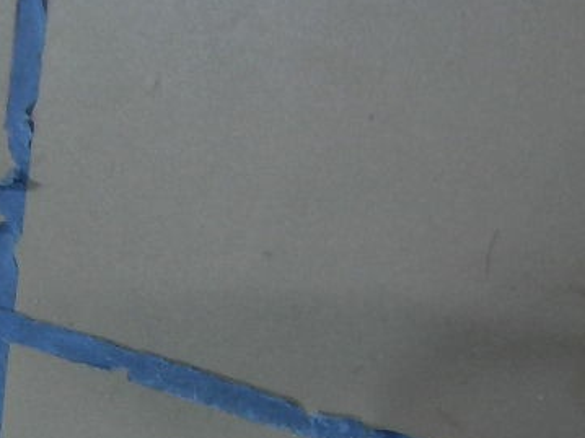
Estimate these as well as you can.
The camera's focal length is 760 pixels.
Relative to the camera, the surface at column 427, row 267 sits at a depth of 0.187 m.
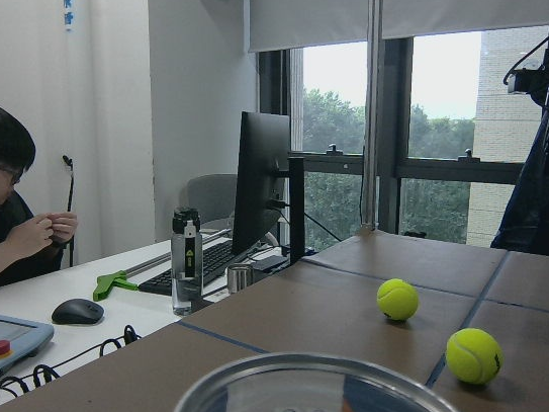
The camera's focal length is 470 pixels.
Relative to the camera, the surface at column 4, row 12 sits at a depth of 2.299 m.
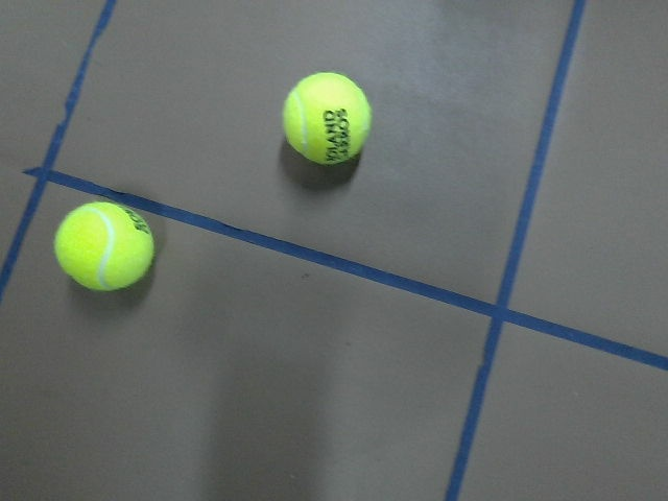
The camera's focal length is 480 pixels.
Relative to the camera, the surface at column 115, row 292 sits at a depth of 0.403 m.
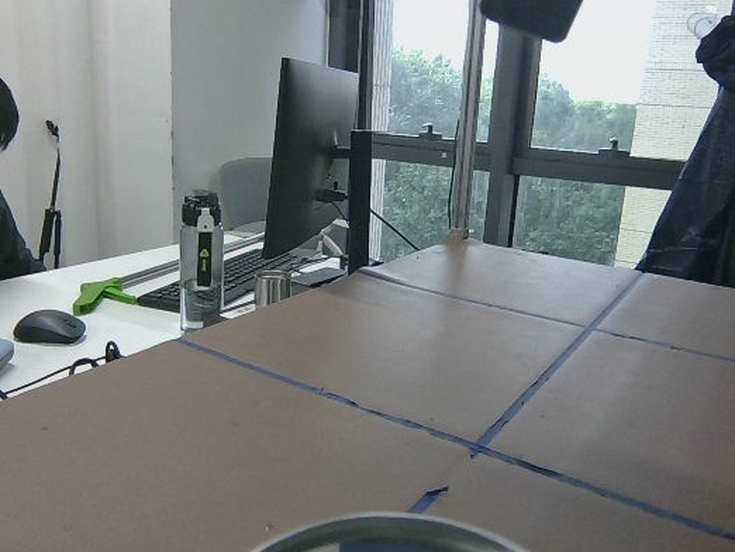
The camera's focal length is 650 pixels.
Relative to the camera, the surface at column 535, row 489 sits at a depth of 0.534 m.
